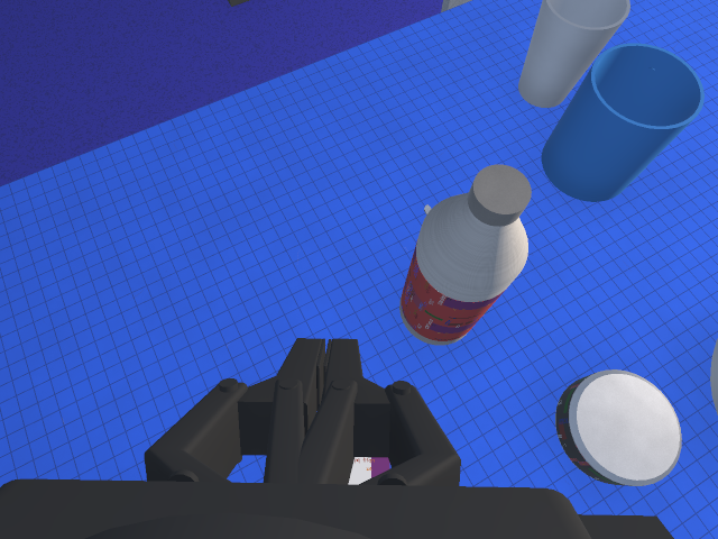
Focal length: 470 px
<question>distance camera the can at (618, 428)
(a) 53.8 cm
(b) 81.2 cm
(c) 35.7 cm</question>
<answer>c</answer>
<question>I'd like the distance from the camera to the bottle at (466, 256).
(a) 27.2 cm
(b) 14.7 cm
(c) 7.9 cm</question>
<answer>a</answer>
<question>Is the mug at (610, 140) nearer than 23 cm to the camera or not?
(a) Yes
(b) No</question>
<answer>b</answer>
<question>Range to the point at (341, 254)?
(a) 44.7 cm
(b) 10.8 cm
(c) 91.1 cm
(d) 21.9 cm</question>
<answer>a</answer>
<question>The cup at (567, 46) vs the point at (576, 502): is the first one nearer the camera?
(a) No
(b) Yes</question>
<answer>a</answer>
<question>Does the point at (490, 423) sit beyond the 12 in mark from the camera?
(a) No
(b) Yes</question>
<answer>b</answer>
